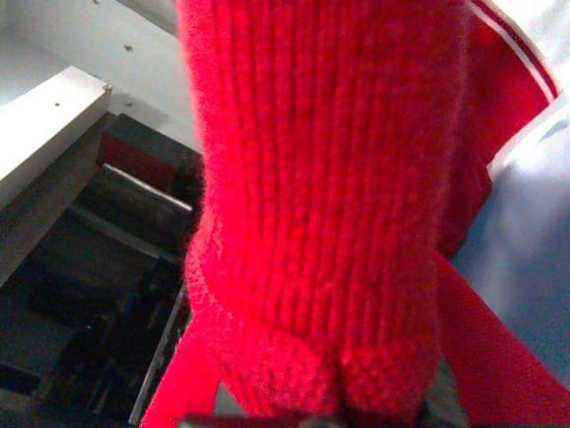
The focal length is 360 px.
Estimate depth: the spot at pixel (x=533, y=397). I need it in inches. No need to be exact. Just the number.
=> 3
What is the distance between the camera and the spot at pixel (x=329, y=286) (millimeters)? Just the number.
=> 64
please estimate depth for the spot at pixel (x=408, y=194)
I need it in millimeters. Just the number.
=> 65
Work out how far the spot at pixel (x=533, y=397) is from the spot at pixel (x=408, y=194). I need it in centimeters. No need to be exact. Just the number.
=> 6
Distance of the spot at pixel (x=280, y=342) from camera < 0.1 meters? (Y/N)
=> Y
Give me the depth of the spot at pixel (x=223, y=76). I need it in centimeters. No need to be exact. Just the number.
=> 6
